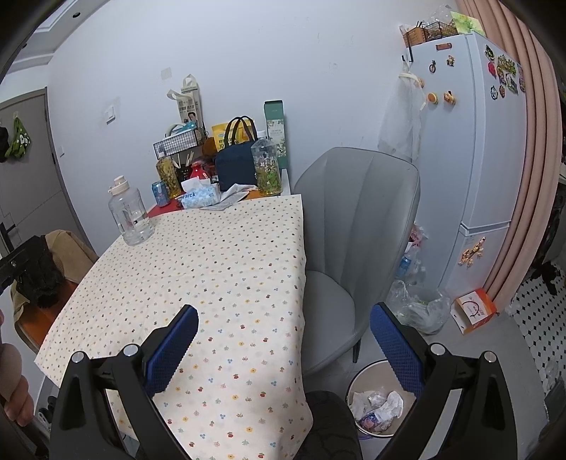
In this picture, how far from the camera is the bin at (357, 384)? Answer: 0.528 meters
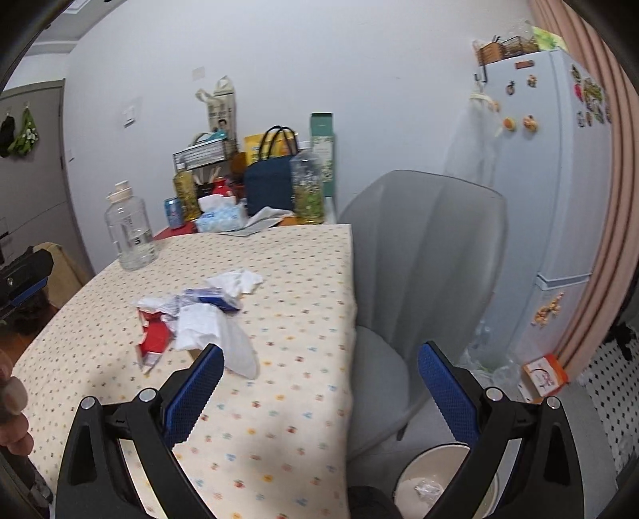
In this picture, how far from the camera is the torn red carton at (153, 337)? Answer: 0.283 meters
